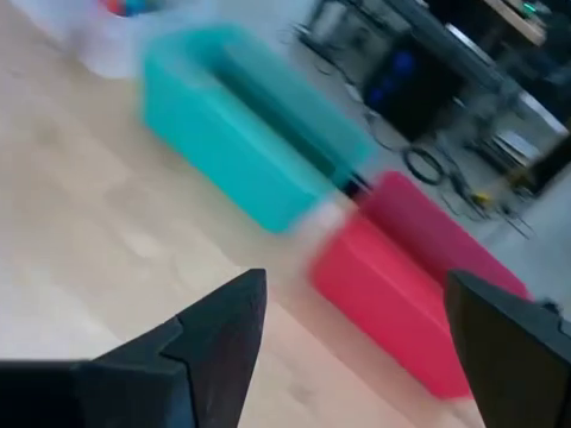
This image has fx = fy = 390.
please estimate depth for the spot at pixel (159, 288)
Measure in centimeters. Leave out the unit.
26.5
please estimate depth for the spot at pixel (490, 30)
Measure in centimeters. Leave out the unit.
212.3
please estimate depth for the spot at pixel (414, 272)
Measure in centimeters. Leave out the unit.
37.9
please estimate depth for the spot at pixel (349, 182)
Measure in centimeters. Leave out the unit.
40.1
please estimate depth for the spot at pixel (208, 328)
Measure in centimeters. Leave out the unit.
7.2
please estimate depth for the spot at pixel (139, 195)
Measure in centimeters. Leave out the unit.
30.0
